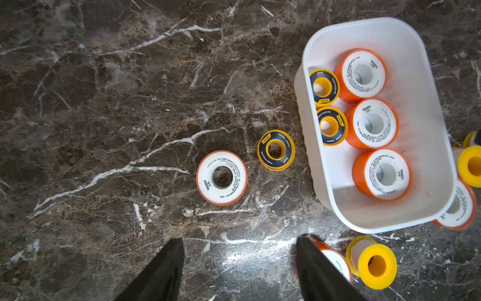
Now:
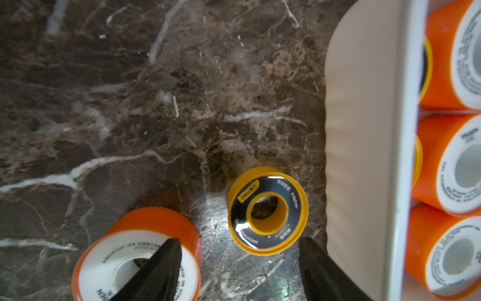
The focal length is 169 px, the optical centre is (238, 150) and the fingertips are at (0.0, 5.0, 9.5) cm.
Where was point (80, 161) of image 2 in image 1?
[195, 132]
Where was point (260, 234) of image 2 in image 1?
[273, 159]
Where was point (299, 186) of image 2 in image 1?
[289, 137]
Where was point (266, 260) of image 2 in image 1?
[279, 184]
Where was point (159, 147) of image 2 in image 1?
[226, 125]
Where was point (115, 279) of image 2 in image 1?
[211, 175]
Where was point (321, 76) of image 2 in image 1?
[294, 92]
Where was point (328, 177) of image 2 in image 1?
[304, 135]
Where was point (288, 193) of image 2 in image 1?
[284, 140]
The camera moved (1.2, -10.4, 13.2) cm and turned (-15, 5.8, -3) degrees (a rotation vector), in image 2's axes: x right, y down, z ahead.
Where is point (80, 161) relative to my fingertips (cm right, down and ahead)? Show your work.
Match in image 1: (195, 132)
Lens distortion: small
With the camera's turn undone = (195, 132) rotated by (15, -5.8, 3) degrees = (175, 80)
Parallax in x = 175 - 80 = 95 px
Pixels from centre = 175 - 238 = -63 px
Depth = (focal length * move right - pixels from centre * move ahead) / parallax = (169 * 1.2 - (-63) * 13.2) / 95 = (202.8 - (-831.6)) / 95 = 1034.4 / 95 = 10.9 cm
Right of the camera = (x - centre x) * depth / focal length = (80 - 238) * 10.9 / 169 = -10.2 cm
Down from the camera = (y - centre y) * depth / focal length = (161 - 150) * 10.9 / 169 = 0.7 cm
From the fingertips = (right, down, depth) - fingertips = (-10.2, 0.7, 10.9) - (0.0, 5.0, 9.5) = (-10.2, -4.3, 1.4) cm
Would the fingertips close on that exact spot? no
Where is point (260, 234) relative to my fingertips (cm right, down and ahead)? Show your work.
Match in image 1: (273, 159)
Lens distortion: small
With the camera's turn undone = (273, 159) rotated by (15, -5.8, 3) degrees = (257, 116)
Parallax in y = 116 - 234 = -118 px
Pixels from centre = 116 - 150 = -34 px
Depth = (focal length * move down - pixels from centre * move ahead) / parallax = (169 * (-10.4) - (-34) * 13.2) / (-118) = (-1757.6 - (-448.8)) / (-118) = -1308.8 / (-118) = 11.1 cm
Right of the camera ≈ 1.5 cm
Down from the camera ≈ 5.2 cm
From the fingertips = (right, down, depth) - fingertips = (1.5, 5.2, 11.1) - (0.0, 5.0, 9.5) = (1.5, 0.2, 1.6) cm
Would the fingertips close on that exact spot? maybe
